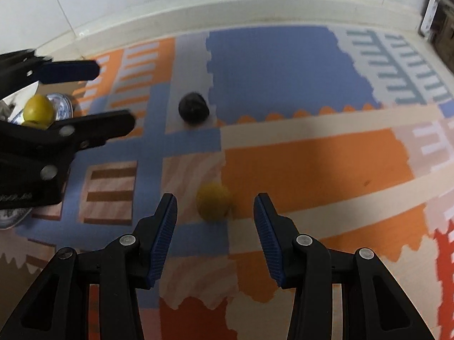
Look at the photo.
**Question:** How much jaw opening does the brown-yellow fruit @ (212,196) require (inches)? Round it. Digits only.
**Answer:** 1

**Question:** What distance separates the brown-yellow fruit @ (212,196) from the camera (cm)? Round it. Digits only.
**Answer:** 15

